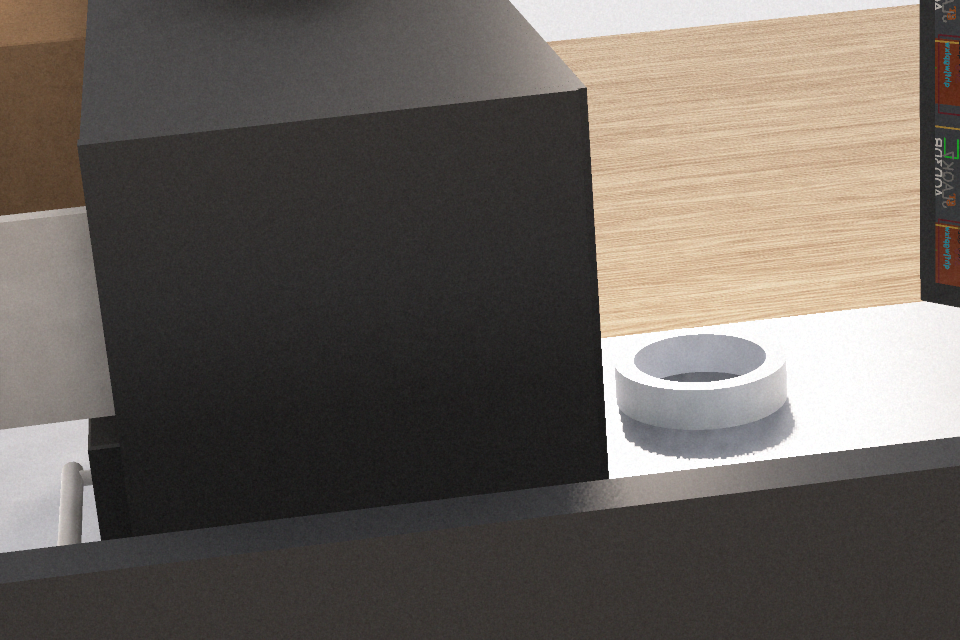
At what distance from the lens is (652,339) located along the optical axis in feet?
4.17

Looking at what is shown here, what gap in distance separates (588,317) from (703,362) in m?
0.55

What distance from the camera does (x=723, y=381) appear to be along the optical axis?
3.946ft

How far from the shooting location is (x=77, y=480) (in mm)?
1055

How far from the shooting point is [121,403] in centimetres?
72.0

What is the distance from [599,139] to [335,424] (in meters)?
4.10

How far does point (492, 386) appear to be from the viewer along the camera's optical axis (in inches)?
29.11

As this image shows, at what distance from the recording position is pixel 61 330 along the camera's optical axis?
0.72 metres

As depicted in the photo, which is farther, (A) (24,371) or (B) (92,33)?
(B) (92,33)

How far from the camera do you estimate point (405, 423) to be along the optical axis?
739 millimetres

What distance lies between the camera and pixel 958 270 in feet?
3.61

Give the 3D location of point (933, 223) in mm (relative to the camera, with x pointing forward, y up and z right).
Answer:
(1101, 49, 231)

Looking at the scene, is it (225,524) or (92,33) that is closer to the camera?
(225,524)

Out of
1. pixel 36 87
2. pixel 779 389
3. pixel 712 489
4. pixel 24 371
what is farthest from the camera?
pixel 779 389

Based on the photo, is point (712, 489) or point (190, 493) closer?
point (712, 489)

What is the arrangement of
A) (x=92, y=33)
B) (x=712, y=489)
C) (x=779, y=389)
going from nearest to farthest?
(x=712, y=489) < (x=92, y=33) < (x=779, y=389)

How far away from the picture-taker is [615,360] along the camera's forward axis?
124.5 centimetres

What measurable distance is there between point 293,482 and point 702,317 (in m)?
2.98

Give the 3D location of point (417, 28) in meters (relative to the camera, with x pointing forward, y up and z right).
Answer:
(0.818, 0.110, -0.024)

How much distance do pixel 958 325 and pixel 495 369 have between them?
653 millimetres

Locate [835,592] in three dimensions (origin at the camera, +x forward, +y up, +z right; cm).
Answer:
(63.2, -8.0, 10.4)

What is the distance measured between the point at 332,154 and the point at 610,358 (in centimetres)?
62.9

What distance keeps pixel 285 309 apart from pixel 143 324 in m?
0.05
